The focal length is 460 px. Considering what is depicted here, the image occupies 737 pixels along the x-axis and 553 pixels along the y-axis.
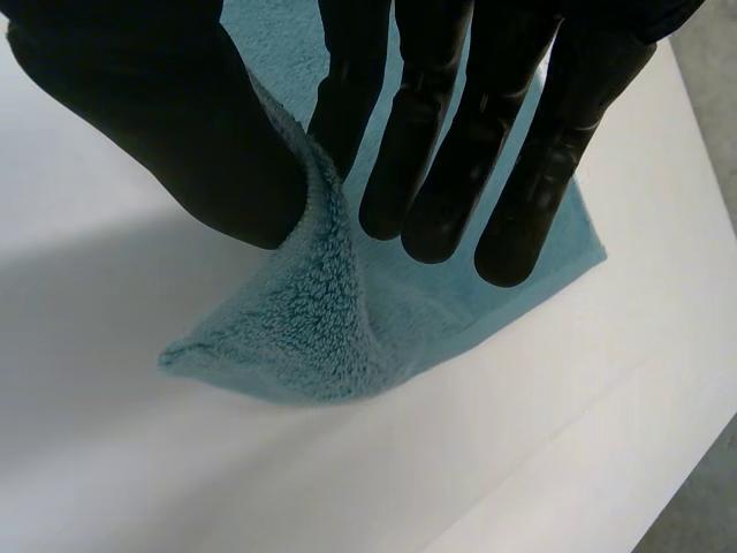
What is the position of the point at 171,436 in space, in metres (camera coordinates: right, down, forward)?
(-0.092, 0.078, 0.215)

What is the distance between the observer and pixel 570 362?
378 mm

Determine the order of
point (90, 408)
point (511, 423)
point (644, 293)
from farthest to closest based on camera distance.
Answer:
point (644, 293) → point (511, 423) → point (90, 408)

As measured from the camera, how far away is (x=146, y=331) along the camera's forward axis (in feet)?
0.704

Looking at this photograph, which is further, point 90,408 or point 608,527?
point 608,527

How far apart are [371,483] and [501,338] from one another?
5.70 inches

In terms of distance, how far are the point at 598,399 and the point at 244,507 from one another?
0.309 metres

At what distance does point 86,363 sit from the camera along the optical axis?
0.658ft

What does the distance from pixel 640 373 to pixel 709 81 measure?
413 millimetres

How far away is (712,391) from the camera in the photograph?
502 millimetres

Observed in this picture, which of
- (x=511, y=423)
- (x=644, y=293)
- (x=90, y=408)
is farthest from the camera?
(x=644, y=293)

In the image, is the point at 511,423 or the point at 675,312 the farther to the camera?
the point at 675,312

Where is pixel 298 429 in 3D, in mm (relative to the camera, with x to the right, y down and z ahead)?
(-36, 86, 248)

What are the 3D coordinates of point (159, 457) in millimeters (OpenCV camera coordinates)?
(-96, 87, 211)

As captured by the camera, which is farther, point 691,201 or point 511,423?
point 691,201

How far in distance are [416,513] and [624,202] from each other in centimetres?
37.7

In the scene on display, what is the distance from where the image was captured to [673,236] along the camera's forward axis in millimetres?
512

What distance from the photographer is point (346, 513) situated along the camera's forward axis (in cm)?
25.6

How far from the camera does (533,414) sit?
0.344 m

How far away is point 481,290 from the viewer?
13.21 inches

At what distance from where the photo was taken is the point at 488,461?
31.5cm

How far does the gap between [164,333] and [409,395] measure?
15.2 centimetres

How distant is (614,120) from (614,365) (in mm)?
266
